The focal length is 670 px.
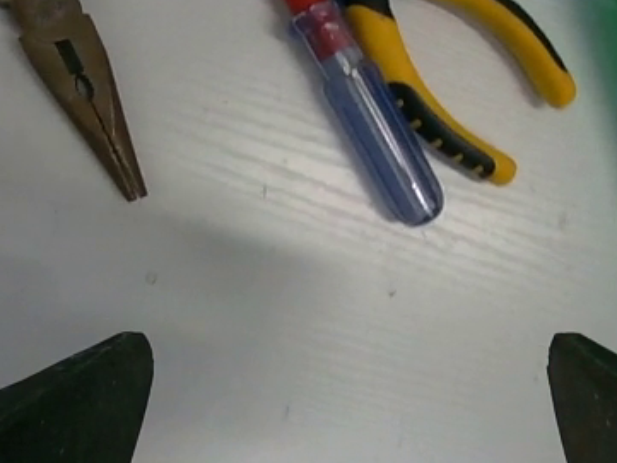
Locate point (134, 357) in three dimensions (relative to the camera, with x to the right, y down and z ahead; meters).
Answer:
(-0.037, 0.027, 0.144)

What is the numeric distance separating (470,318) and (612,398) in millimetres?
151

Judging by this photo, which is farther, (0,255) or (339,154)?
(339,154)

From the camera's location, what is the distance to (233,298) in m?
0.23

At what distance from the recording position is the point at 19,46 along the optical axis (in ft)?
0.69

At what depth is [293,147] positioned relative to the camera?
0.23 m

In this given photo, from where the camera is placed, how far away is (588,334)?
26.9 cm

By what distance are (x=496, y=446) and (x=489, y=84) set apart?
0.14m

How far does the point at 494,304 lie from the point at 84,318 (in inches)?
5.89

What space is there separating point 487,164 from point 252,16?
0.10 m

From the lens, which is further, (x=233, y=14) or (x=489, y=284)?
(x=489, y=284)

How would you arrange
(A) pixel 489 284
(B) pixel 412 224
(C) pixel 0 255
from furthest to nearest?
(A) pixel 489 284
(B) pixel 412 224
(C) pixel 0 255

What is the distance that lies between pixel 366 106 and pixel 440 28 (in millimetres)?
45

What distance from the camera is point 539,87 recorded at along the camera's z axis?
244 millimetres

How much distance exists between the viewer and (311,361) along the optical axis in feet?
0.79

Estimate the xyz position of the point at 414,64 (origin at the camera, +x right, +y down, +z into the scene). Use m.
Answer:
(0.038, -0.059, 0.239)

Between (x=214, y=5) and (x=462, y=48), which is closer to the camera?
(x=214, y=5)

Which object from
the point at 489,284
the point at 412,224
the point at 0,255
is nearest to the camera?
the point at 0,255

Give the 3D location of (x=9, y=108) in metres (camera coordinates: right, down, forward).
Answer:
(-0.089, -0.036, 0.210)

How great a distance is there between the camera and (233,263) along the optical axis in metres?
0.23

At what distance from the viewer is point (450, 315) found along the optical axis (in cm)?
25.3

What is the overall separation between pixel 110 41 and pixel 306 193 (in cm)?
7.8

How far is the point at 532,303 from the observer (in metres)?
0.26
